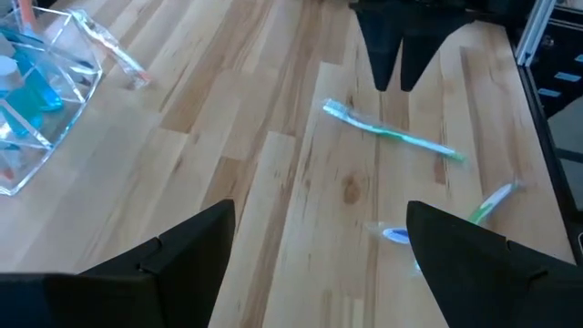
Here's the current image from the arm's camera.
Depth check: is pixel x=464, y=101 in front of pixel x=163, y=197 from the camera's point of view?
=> no
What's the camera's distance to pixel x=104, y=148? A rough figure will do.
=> It's 13 inches away.
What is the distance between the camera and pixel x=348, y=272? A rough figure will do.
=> That's 11 inches.
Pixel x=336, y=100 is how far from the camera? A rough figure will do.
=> About 16 inches.
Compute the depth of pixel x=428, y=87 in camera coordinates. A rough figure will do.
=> 17 inches.
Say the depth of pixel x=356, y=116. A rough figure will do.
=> Depth: 15 inches.
